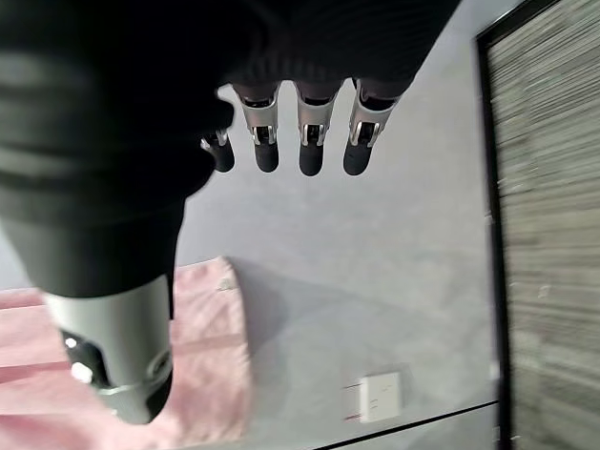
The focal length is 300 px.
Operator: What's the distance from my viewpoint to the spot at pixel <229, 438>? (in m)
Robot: roughly 0.423 m
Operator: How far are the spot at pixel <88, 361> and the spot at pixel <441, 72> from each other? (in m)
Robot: roughly 0.830 m
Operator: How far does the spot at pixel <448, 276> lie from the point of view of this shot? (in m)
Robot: roughly 0.669 m
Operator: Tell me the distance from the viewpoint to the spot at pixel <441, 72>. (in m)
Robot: roughly 0.711 m
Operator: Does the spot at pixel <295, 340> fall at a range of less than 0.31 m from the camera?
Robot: no
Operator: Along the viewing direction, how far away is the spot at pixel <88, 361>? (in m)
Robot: roughly 0.064 m
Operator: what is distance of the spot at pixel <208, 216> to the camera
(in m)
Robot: roughly 0.504 m
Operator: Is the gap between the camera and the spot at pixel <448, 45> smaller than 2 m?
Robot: yes
